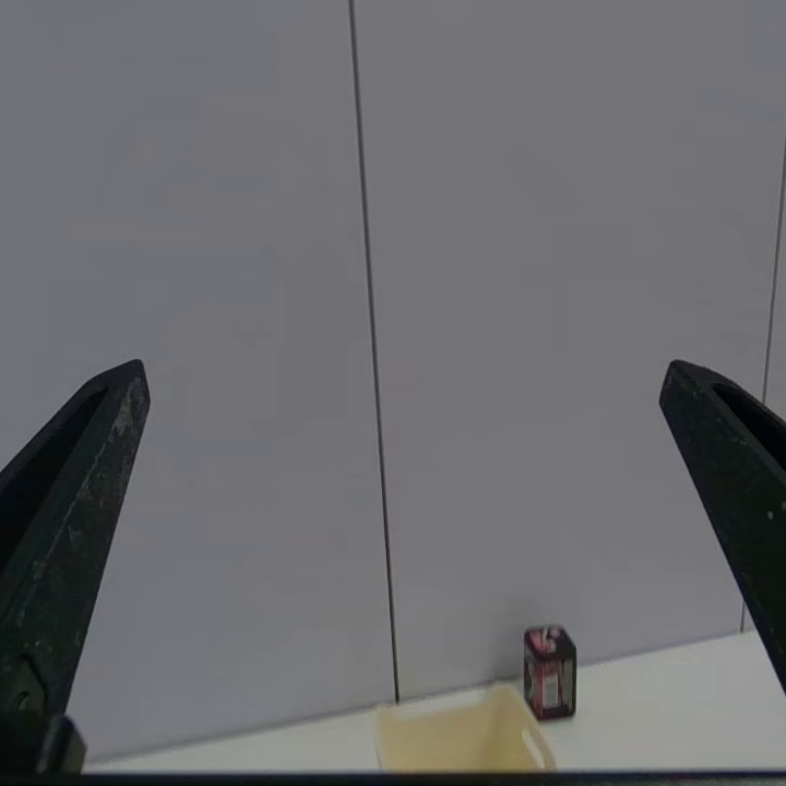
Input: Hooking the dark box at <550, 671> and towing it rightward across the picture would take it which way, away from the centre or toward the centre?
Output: away from the centre
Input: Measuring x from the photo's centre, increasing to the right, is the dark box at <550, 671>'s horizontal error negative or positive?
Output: positive
